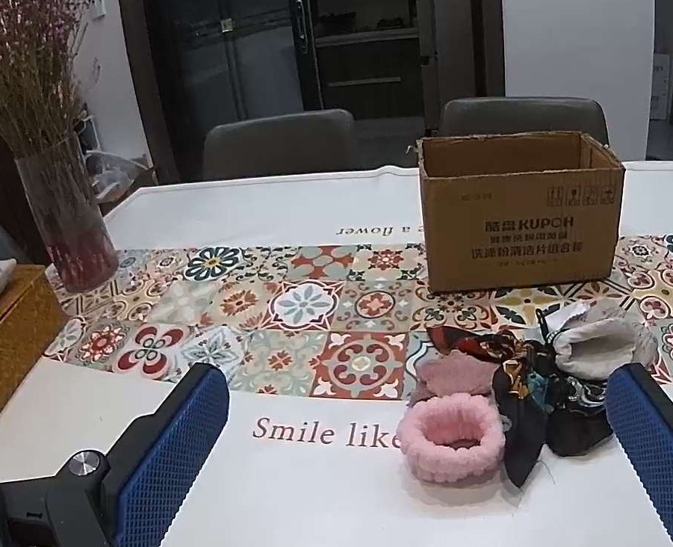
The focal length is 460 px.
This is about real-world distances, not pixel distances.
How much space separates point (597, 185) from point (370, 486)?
38.3 cm

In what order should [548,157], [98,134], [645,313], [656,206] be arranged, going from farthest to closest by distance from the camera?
[98,134]
[656,206]
[548,157]
[645,313]

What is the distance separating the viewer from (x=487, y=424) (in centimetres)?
32.4

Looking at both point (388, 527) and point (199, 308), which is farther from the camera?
point (199, 308)

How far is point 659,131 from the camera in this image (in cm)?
281.4

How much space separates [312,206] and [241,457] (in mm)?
515

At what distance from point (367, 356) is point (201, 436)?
389 mm

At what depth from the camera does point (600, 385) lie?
13.75 inches

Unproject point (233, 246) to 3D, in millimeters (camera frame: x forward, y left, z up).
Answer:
(744, 171, 43)

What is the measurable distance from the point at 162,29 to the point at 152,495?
2.135 m

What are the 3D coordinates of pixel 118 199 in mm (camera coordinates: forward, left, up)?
(1869, 984, 302)

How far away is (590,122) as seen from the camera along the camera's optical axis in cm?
82.9

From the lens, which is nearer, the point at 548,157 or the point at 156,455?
the point at 156,455

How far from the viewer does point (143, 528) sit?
0.248ft

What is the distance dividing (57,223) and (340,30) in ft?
11.517

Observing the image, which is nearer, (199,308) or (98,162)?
(199,308)

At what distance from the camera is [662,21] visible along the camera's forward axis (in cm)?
260.3

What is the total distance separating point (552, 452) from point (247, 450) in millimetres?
273

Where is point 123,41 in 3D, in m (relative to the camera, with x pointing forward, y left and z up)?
(1.692, 0.988, 0.978)

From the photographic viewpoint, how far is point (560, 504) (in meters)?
0.297

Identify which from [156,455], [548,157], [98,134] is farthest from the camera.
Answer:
[98,134]

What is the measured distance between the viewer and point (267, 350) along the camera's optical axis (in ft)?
1.711

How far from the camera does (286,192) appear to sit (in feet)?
2.955
